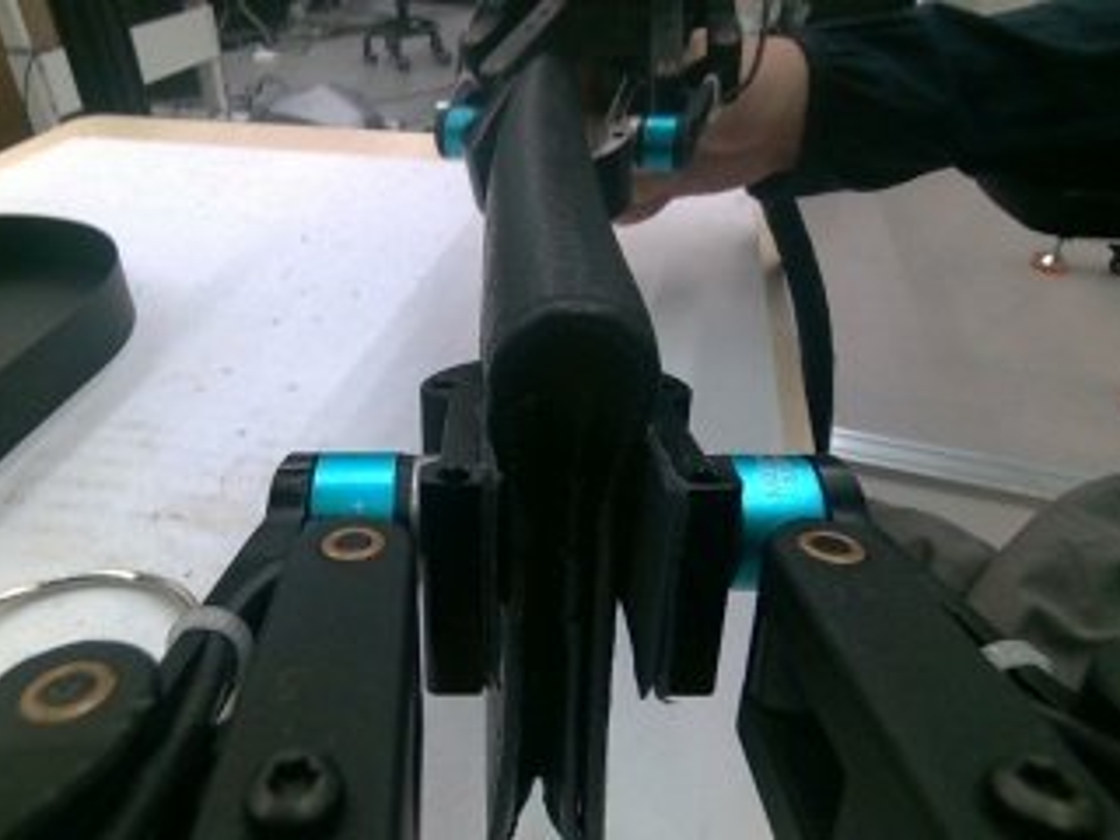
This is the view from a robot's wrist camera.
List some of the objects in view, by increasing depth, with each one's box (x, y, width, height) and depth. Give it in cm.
- metal ring: [18, 662, 101, 62], 6.8 cm
- metal ring: [322, 525, 63, 39], 8.5 cm
- metal ring: [798, 528, 70, 39], 8.6 cm

